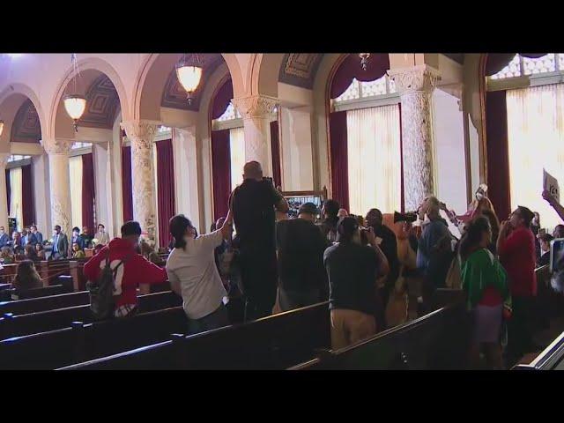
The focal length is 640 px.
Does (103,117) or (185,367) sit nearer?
(185,367)

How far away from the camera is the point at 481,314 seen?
446 centimetres

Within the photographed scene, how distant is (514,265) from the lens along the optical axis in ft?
17.7

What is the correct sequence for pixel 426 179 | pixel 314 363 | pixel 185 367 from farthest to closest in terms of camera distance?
1. pixel 426 179
2. pixel 185 367
3. pixel 314 363

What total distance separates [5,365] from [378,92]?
10867 millimetres

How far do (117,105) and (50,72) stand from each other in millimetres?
2317

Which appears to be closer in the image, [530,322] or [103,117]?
[530,322]

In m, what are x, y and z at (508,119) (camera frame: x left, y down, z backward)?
(-4.28, -1.74, -12.05)

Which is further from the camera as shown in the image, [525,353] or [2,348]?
[525,353]

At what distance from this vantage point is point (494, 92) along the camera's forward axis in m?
12.1

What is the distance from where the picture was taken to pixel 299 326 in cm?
489

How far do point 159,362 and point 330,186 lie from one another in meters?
10.8

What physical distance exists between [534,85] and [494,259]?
8.42 meters

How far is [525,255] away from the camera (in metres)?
5.36

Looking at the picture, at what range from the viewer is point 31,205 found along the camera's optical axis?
69.3ft

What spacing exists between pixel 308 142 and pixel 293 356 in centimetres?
946

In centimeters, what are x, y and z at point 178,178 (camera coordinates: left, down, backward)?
(272, -87, -1681)

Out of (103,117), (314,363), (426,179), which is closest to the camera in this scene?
(314,363)

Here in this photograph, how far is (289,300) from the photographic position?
5.30m

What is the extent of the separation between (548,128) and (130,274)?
9.52m

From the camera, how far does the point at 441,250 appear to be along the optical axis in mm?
4988

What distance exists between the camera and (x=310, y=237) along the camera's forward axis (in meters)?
5.11

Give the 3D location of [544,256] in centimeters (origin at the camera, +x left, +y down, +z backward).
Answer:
(-340, 59, -829)
